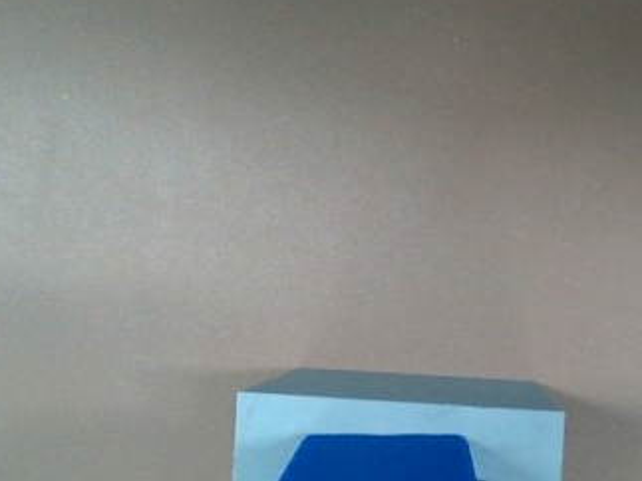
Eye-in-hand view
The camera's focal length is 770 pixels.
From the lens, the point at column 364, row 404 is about 8.2in away.
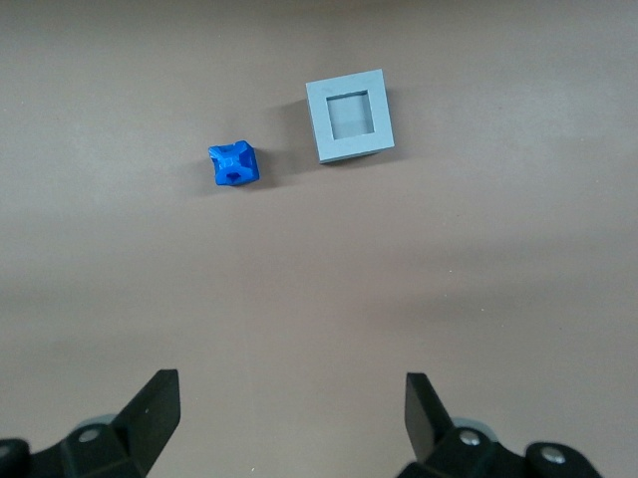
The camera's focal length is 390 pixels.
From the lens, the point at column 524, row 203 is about 21.9in away.
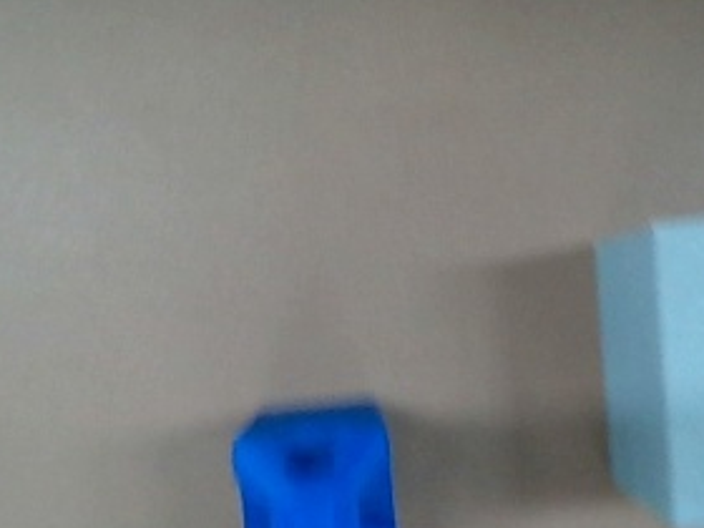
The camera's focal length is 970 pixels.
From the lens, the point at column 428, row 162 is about 14.0in away.
